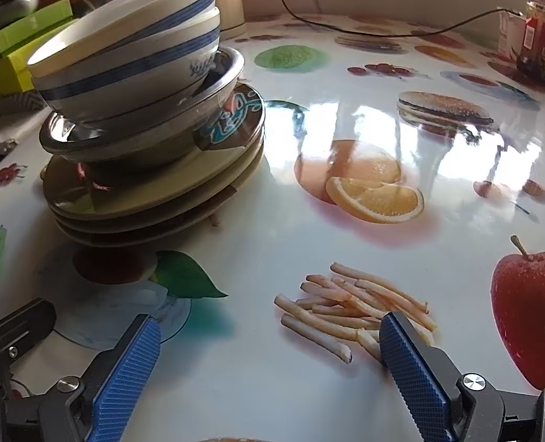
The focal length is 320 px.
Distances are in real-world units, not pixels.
point (x=338, y=144)–point (x=98, y=414) distance - 7.7 inches
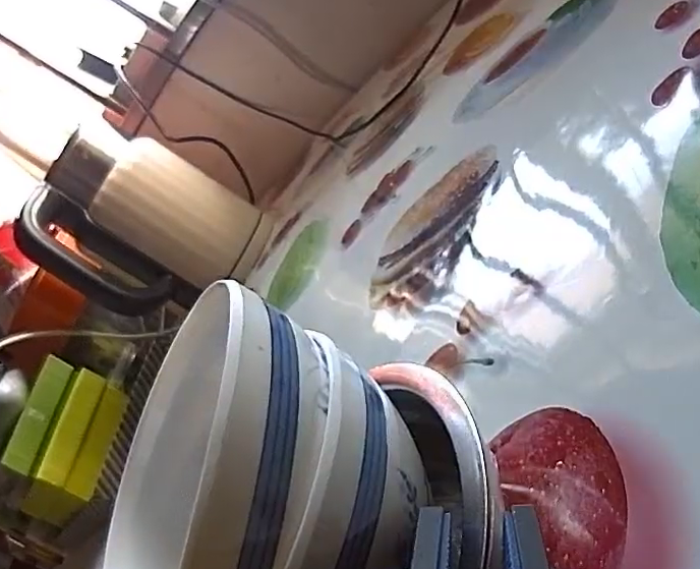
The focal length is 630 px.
point (x=443, y=163)–point (x=100, y=482) distance - 19.9 inches
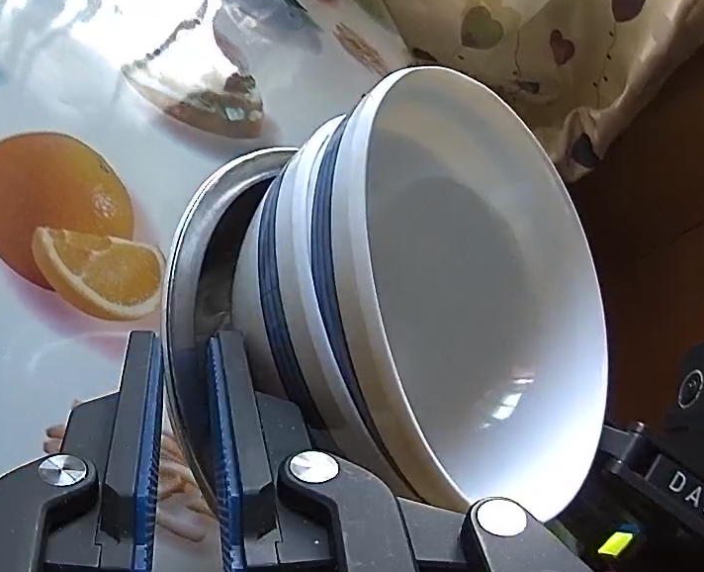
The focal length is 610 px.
point (x=119, y=472)–point (x=524, y=427) distance - 4.4 inches
